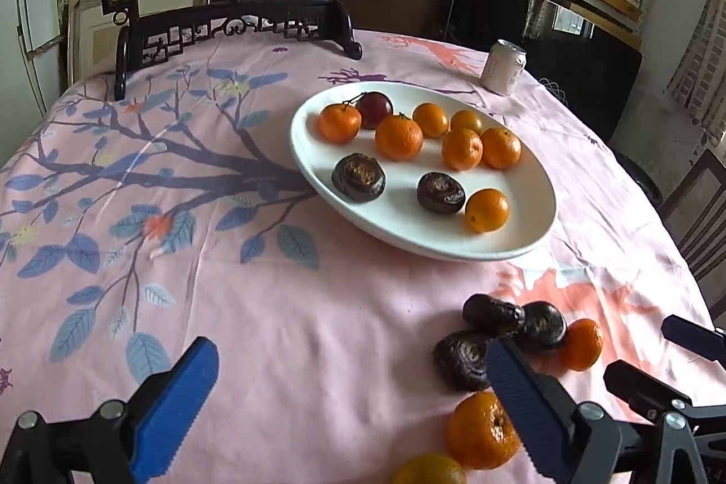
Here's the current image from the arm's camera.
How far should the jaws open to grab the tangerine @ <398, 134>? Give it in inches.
approximately 1.8 in
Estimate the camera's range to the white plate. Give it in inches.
approximately 10.4 in
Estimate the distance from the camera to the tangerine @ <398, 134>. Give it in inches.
approximately 11.5 in
